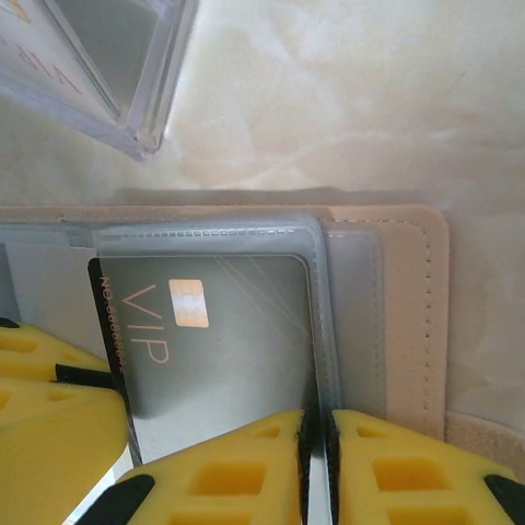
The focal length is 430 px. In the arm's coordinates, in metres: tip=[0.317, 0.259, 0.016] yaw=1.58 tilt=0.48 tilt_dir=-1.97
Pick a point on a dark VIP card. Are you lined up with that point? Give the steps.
Dark VIP card: pixel (209, 334)
Where the gripper would land: (321, 427)
Gap right in the image ≈ -0.026 m
Gap up in the image ≈ 0.019 m
Image right, in the arm's axes = (cos(yaw), sin(yaw)) = (cos(1.58), sin(1.58)) = (-0.009, 1.000)
Image up, in the arm's axes = (-sin(yaw), cos(yaw)) = (-1.000, -0.009)
Move = gap right × image right + gap up × image up = -0.026 × (-0.009, 1.000) + 0.019 × (-1.000, -0.009) = (-0.019, -0.026) m
Goal = tip + move = (0.317, 0.259) + (-0.019, -0.026) = (0.298, 0.233) m
Distance to move = √((-0.019)² + (-0.026)²) = 0.032 m
Lined up (within 0.02 m)? 0.032 ≥ 0.02, so no
